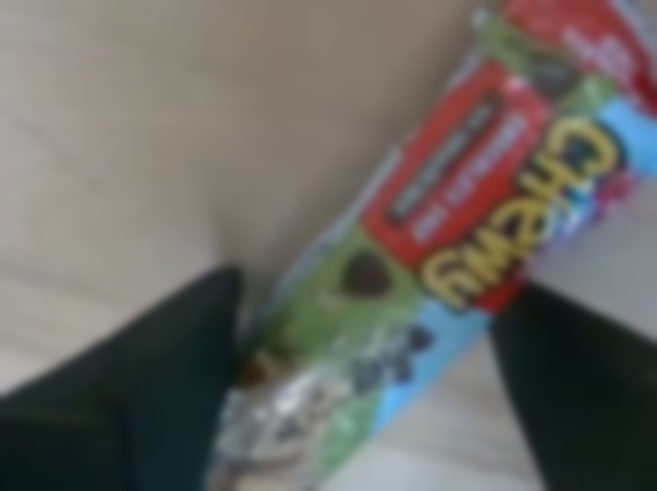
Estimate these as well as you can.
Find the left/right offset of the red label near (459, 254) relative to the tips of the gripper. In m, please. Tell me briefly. Close to 0.010 metres to the right.
